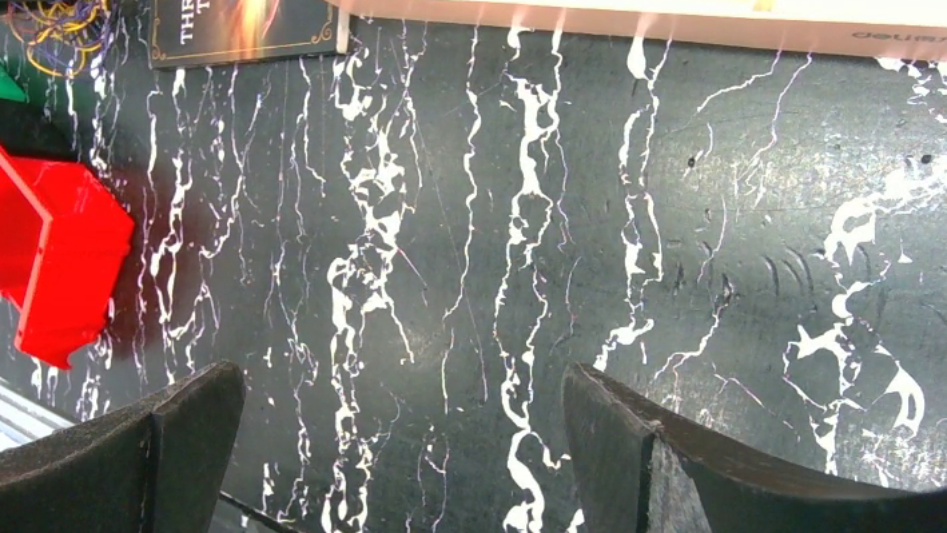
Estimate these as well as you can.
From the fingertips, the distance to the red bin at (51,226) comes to forty-three centimetres.
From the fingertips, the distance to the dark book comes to thirty-nine centimetres.
